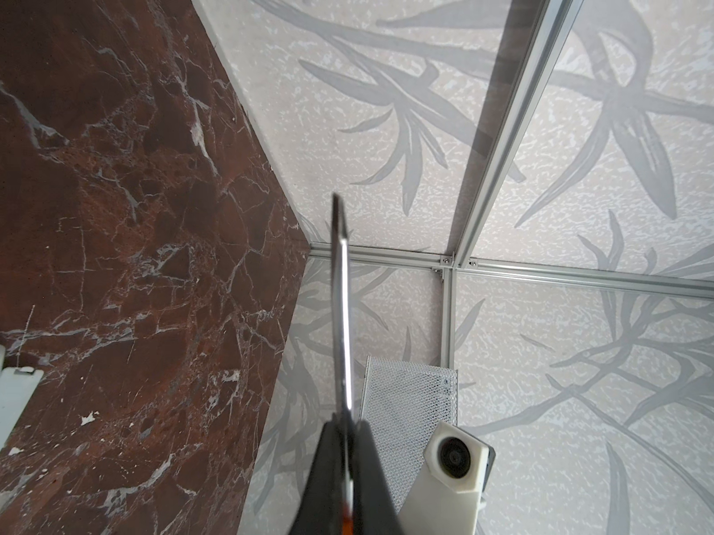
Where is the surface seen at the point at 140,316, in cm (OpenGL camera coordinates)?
(-22.2, -4.7, -30.0)

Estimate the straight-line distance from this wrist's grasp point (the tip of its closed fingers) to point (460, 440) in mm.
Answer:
146

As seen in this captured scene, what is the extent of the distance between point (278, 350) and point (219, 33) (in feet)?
1.721

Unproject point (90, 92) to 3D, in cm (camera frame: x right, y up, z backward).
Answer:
(-21.4, 13.2, -23.4)

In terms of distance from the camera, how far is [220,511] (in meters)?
0.483

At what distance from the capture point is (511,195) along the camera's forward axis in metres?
0.569

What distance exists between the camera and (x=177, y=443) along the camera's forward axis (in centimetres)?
37.3

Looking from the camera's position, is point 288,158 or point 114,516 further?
point 288,158

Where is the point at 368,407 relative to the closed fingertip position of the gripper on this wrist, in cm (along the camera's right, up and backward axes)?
(2.7, -22.9, -55.1)

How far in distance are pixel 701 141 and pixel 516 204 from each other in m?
0.234

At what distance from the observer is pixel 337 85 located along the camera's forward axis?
0.435 m

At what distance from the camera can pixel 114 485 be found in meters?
0.289

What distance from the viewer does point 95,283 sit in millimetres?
253

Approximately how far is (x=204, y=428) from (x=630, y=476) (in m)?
0.766

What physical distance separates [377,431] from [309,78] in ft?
2.054

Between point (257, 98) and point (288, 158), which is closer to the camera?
point (257, 98)

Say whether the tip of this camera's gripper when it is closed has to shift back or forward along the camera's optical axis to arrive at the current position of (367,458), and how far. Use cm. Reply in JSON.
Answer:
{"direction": "back", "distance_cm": 1.8}

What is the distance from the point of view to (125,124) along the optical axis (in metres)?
0.264

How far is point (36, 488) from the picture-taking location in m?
0.224

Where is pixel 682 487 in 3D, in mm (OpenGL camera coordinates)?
(593, -376, -569)

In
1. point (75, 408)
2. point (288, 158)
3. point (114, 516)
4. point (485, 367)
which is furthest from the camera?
point (485, 367)

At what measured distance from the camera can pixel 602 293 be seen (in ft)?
2.378

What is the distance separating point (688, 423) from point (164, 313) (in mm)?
935

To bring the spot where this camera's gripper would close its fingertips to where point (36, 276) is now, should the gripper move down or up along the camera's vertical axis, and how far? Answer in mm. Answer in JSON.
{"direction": "up", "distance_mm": 44}

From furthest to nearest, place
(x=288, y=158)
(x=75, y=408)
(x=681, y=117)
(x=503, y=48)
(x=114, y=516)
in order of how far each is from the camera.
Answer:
(x=288, y=158), (x=681, y=117), (x=503, y=48), (x=114, y=516), (x=75, y=408)

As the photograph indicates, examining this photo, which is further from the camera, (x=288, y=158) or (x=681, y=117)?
(x=288, y=158)

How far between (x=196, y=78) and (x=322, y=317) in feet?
1.817
